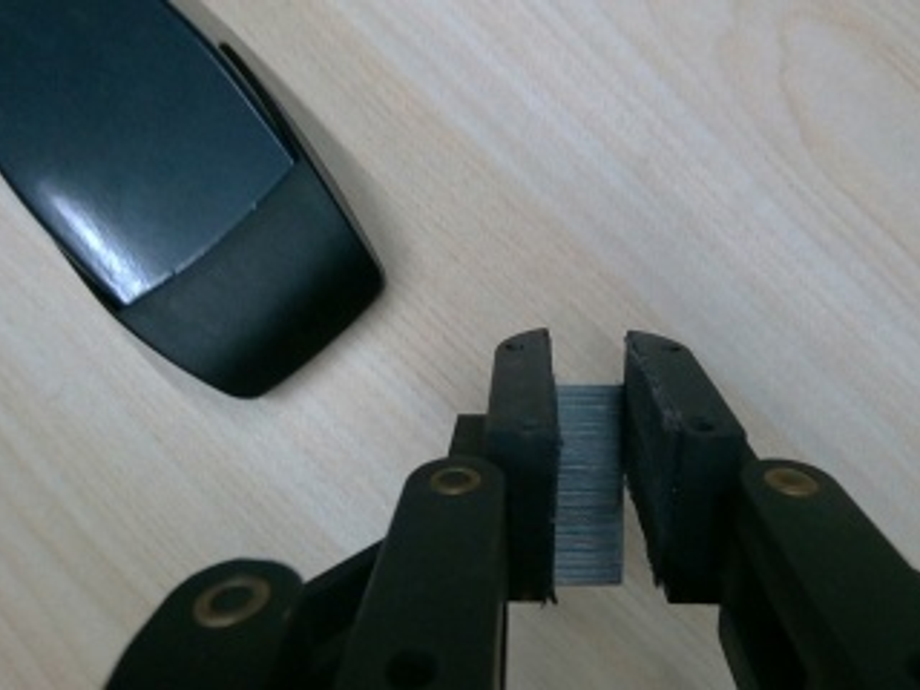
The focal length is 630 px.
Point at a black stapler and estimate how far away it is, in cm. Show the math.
Position in the image: (139, 136)
Edge pixels: (50, 231), (251, 77)
Span in pixels = √((251 - 50)² + (231 - 77)²) = 253 px
True span ≈ 4.9 cm
Distance from the camera = focal length · true span / span in pixels = 630 · 4.9 / 253 = 12.2 cm
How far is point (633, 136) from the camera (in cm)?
13.7
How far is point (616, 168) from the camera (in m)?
0.14
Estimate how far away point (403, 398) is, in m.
0.13
